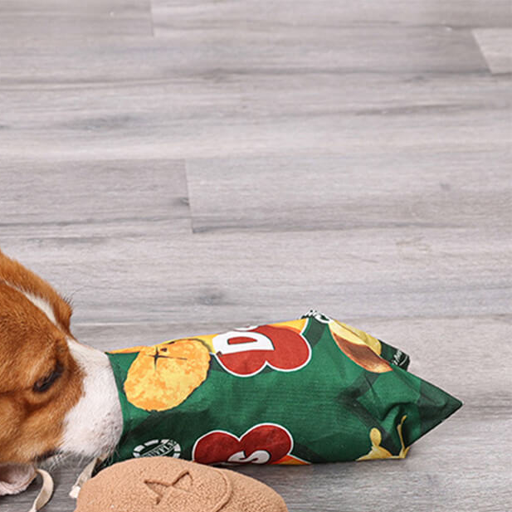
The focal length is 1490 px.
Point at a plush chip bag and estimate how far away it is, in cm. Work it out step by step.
Position in the image: (273, 396)
Endpoints: (121, 398), (455, 398)
Size in the image = 455 - 121 = 334 px
True size ≈ 23.3 cm
Depth = focal length * true size / size in the image = 1490 * 23.3 / 334 = 103.9 cm
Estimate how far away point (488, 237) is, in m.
1.324
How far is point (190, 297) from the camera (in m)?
1.264
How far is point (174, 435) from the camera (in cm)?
103.8
